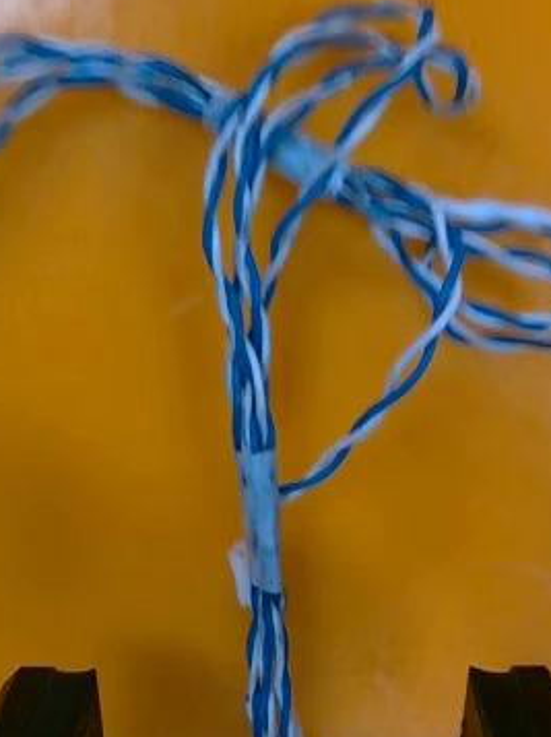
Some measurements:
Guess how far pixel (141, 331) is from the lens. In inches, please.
About 4.6 inches.
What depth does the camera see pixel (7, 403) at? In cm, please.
Estimated at 11.9 centimetres.
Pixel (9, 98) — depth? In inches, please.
It's 4.3 inches away.
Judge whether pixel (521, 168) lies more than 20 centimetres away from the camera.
No.
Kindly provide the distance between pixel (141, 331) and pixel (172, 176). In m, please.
Roughly 0.022 metres.
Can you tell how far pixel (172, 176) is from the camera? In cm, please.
Roughly 11.3 centimetres from the viewpoint.
